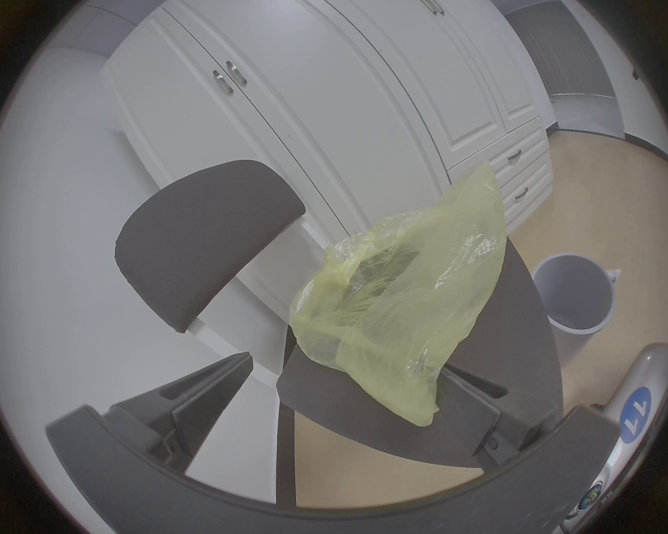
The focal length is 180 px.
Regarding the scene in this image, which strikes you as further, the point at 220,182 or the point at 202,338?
the point at 220,182

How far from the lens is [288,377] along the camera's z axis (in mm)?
263

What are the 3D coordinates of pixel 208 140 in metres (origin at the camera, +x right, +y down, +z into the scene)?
(-0.363, -0.368, 0.388)

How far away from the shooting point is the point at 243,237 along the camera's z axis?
299 mm

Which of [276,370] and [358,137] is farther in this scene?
[276,370]

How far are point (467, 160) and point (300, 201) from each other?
0.595 m

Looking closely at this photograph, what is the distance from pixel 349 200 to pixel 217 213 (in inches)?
14.42

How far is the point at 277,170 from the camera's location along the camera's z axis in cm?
46.1

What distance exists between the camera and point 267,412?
553mm

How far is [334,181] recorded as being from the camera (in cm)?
49.4

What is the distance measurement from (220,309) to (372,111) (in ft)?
2.937

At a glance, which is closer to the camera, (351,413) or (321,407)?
(351,413)

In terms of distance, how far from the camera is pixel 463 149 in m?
0.469

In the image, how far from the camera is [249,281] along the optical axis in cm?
59.9

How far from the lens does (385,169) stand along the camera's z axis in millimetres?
489

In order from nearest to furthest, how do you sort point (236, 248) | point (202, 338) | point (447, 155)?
point (202, 338)
point (236, 248)
point (447, 155)

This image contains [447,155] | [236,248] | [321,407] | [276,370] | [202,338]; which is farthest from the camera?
[276,370]

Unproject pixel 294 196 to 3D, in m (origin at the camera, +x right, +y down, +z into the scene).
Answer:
(-0.098, -0.177, 0.423)

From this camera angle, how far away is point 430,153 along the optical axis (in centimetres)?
47.4

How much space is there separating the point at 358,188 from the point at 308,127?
0.228 m

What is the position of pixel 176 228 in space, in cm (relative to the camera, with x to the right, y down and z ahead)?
(-24.9, -6.2, 22.6)

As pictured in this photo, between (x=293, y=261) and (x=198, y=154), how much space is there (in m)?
0.452

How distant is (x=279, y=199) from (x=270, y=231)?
92 mm
